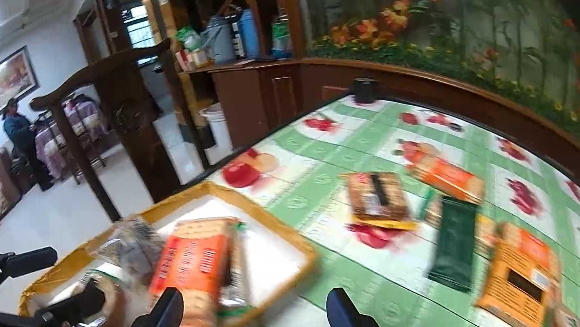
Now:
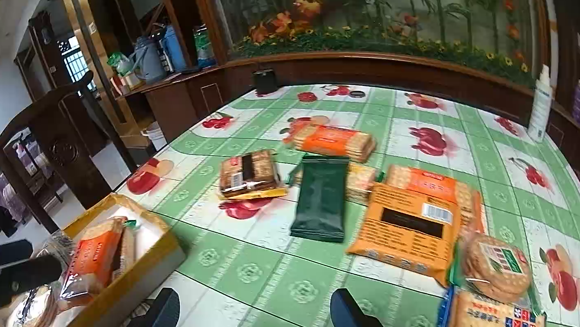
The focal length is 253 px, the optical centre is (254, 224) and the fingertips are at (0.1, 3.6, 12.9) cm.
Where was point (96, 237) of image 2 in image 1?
[200, 238]
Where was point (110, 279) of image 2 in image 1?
[219, 298]
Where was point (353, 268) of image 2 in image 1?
[476, 320]
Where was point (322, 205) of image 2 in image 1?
[458, 253]
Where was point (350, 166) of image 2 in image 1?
[478, 215]
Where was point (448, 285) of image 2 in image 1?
out of view
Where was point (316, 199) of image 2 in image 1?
[453, 245]
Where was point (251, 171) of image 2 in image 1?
[383, 196]
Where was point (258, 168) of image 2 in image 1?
[391, 194]
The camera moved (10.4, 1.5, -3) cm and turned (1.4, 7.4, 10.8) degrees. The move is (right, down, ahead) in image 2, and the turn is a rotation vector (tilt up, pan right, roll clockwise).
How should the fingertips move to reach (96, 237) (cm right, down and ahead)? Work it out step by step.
Match in image 1: (200, 238)
Lens distortion: too large to triangulate
Depth ≈ 24.1 cm
Right of the camera ≈ -17.5 cm
Down from the camera ≈ 1.4 cm
Offset = (right, down, depth) - fingertips = (-17.5, 1.4, 24.1) - (0.1, 3.6, 12.9) = (-17.6, -2.2, 11.2) cm
Between the fingers? no
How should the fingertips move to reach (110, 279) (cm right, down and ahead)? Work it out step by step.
Match in image 1: (219, 298)
Lens distortion: too large to triangulate
Depth ≈ 21.8 cm
Right of the camera ≈ -14.4 cm
Down from the camera ≈ 5.5 cm
Offset = (right, down, depth) - fingertips = (-14.4, 5.5, 21.8) - (0.1, 3.6, 12.9) = (-14.5, 1.9, 8.9) cm
Between the fingers? no
